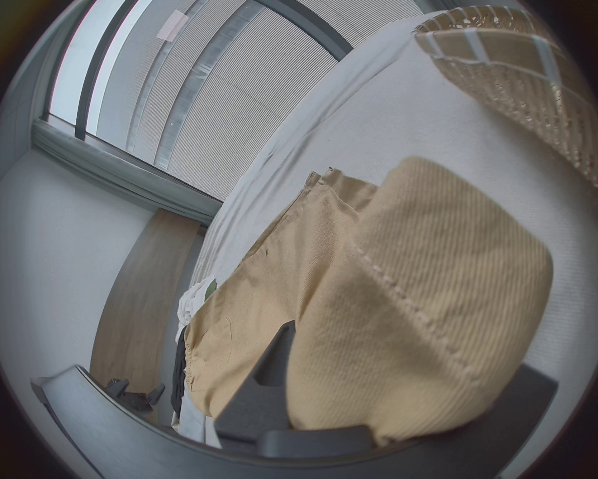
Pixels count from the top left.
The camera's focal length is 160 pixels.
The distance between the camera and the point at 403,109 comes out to 13.1cm.
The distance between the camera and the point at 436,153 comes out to 9.1cm.
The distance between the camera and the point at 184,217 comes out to 117.9cm.
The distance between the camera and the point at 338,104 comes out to 26.8cm.
